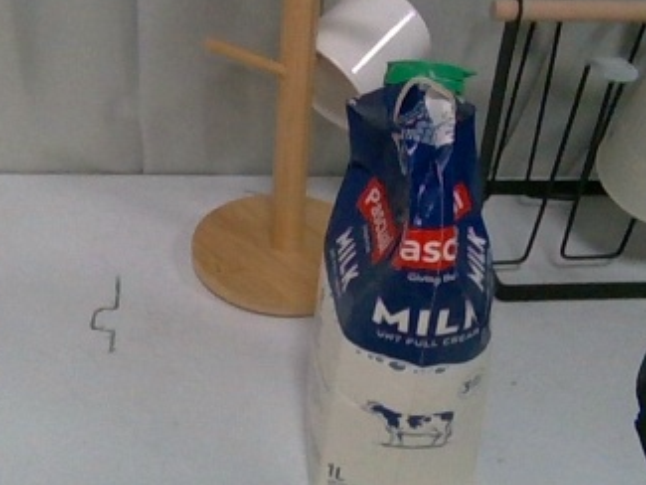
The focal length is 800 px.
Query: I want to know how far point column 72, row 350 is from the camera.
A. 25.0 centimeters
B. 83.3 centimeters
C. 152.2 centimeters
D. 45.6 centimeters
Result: D.
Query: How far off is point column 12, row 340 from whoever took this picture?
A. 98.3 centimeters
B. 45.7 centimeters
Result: B.
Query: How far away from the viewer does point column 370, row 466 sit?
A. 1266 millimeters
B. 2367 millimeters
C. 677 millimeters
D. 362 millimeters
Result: D.
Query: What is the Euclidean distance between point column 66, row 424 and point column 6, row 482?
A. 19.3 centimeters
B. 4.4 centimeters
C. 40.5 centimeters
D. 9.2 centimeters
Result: B.
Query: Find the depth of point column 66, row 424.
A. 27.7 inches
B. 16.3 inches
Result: B.
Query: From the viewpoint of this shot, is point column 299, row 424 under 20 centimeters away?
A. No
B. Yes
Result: A.
